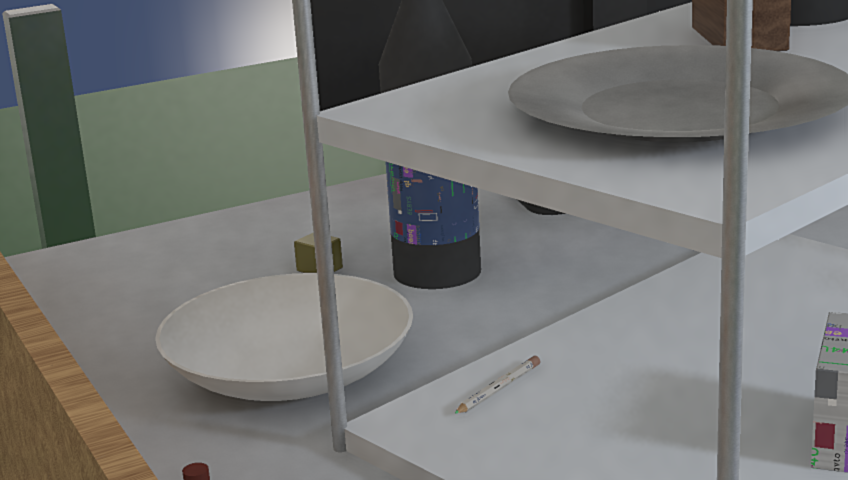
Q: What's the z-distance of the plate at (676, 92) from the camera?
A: 33 inches
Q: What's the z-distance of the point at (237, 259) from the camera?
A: 50 inches
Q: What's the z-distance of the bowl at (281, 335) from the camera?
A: 43 inches
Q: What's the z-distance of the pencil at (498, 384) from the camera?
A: 37 inches
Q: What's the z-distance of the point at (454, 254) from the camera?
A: 46 inches
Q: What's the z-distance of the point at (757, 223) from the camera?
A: 25 inches
